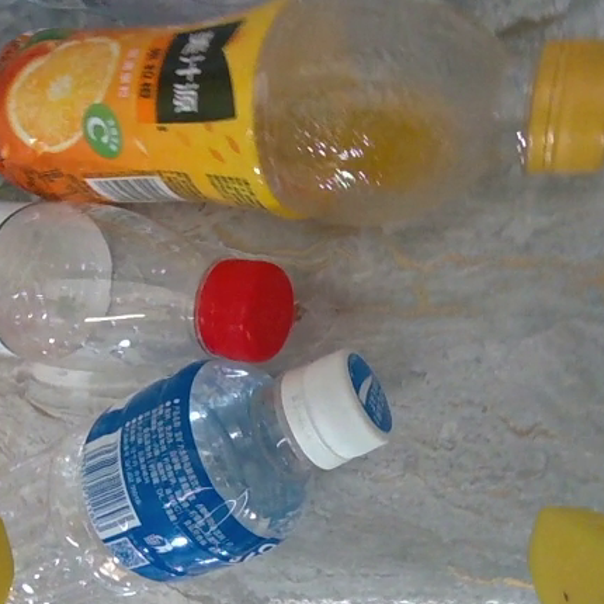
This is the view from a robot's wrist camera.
Q1. Reading the picture as a north-up map, is the orange juice bottle @ (339, 107) further south than the white cap @ (336, 408)?
A1. No

Q2. If the orange juice bottle @ (339, 107) tows the red-cap bottle @ (245, 295) behind it, which way is the pair heading in the image, right or left?
A2. Right

Q3. Suppose the orange juice bottle @ (339, 107) slid a tiny bit right within the picture. Would its on-screen distance from the red-cap bottle @ (245, 295) grow?
A3. Yes

